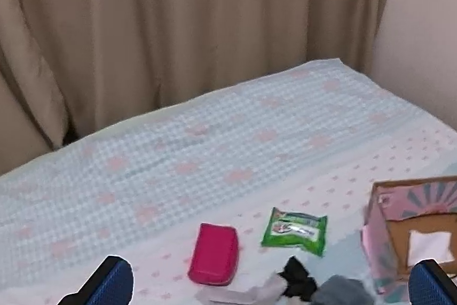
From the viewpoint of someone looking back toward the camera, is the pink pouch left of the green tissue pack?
No.
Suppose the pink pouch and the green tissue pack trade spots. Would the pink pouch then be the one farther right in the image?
Yes.
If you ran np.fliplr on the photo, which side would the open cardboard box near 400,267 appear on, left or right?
Left.
